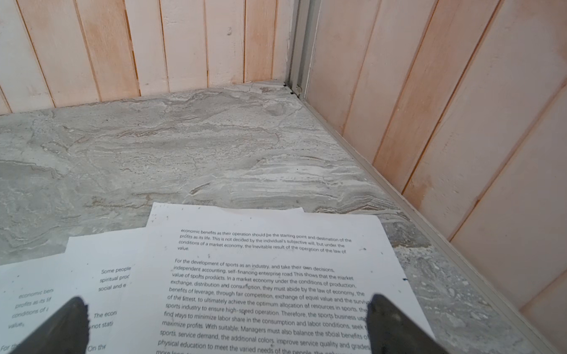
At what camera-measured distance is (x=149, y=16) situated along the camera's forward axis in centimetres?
37.8

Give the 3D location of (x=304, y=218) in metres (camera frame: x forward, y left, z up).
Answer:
(0.275, -0.016, -0.035)

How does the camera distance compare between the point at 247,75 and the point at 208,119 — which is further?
the point at 247,75

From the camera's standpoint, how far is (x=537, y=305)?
0.288 metres

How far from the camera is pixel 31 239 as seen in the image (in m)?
0.209

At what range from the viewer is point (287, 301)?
0.217m

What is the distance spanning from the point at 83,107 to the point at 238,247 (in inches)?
12.67

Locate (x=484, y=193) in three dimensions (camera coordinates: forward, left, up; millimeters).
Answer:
(307, -179, -12)

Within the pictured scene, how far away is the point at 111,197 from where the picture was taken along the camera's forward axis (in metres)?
0.256

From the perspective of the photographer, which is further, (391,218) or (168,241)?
(391,218)

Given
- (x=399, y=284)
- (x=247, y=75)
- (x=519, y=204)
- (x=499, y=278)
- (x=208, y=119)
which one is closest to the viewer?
(x=399, y=284)

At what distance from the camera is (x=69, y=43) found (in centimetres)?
34.9

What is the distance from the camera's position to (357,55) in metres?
0.409

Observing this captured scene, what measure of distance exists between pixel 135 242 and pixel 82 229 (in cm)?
5.3

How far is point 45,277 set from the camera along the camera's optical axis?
0.191m

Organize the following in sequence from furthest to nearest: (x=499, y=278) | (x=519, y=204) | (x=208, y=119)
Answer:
(x=208, y=119), (x=499, y=278), (x=519, y=204)

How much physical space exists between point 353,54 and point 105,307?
0.407 meters

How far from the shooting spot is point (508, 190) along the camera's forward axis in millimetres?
288

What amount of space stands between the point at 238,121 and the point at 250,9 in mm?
194

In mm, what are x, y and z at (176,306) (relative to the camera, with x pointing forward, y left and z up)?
(198, 77, -87)

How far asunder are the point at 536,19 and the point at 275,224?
247 millimetres

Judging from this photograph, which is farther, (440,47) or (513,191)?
(440,47)

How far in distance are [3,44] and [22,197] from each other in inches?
9.74
